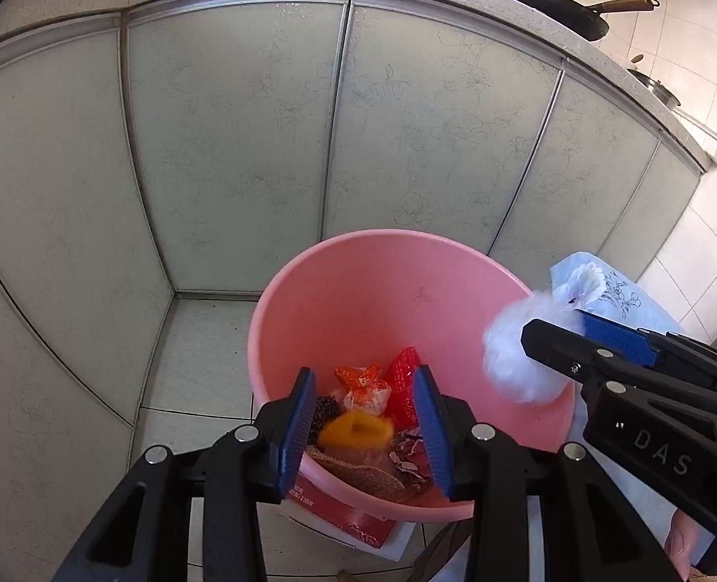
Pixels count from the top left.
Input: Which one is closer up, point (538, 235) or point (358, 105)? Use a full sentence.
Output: Looking at point (538, 235) and point (358, 105), what sits nearer the lens is point (358, 105).
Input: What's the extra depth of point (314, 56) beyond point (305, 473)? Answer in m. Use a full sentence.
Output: Relative to point (305, 473), point (314, 56) is further back by 0.249 meters.
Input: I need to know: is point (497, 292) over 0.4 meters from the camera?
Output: No
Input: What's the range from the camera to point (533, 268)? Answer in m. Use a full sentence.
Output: From where the picture was taken, point (533, 268) is about 0.752 meters away.
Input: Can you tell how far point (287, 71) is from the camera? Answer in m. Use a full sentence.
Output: Measured from the camera, point (287, 71) is 0.387 meters away.
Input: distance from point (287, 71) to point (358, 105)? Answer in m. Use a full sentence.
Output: The estimated distance from point (358, 105) to point (287, 71) is 0.130 meters.
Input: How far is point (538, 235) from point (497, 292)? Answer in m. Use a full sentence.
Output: From point (538, 235) to point (497, 292) it is 0.543 meters.
